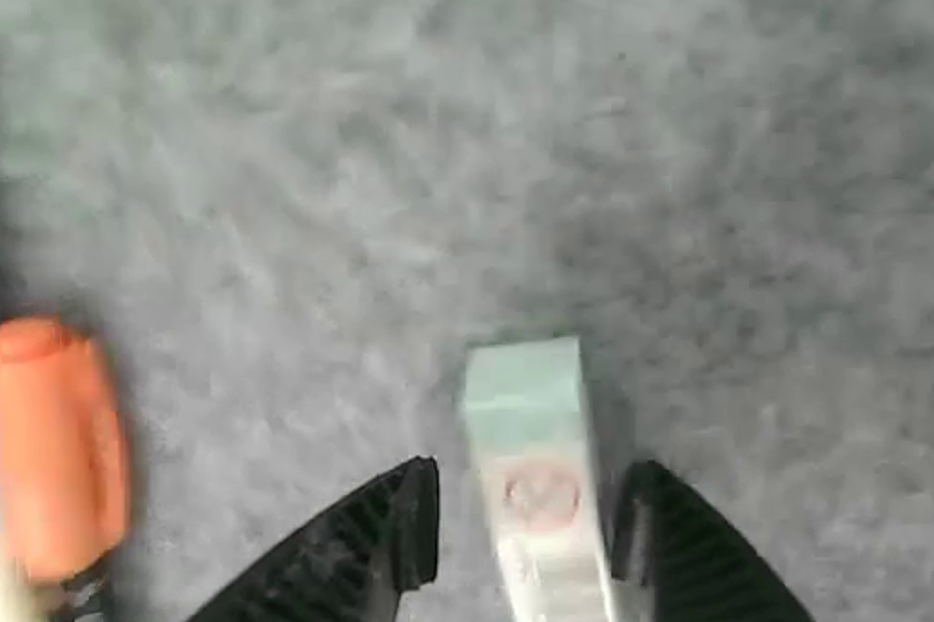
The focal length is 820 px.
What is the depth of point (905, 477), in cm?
13.2
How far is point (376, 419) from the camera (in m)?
0.129
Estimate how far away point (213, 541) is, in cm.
14.0
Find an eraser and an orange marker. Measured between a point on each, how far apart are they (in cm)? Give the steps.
Eraser: pixel (525, 407), depth ≈ 10.9 cm
Orange marker: pixel (49, 421), depth ≈ 12.1 cm
Offset across the image ≈ 7.0 cm
Depth offset = 12.1 - 10.9 = 1.2 cm
Distance = √(offset across the image² + depth offset²) = √(7.0² + 1.2²) = 7.1 cm
